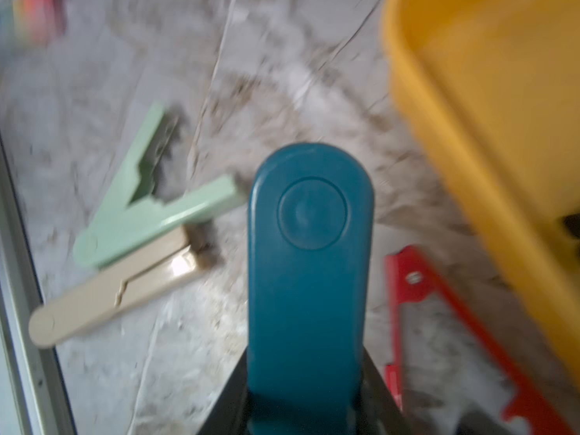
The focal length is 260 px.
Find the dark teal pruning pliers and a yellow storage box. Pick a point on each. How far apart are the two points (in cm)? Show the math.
Dark teal pruning pliers: at (309, 265), depth ≈ 6.6 cm
Yellow storage box: at (525, 96), depth ≈ 20.7 cm
Gap across the image ≈ 19.6 cm
Depth gap = 20.7 - 6.6 = 14.1 cm
Straight-line distance = √(gap across the image² + depth gap²) = √(19.6² + 14.1²) = 24.1 cm
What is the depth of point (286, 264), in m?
0.066
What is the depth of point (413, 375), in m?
0.182
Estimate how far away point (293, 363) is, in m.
0.070
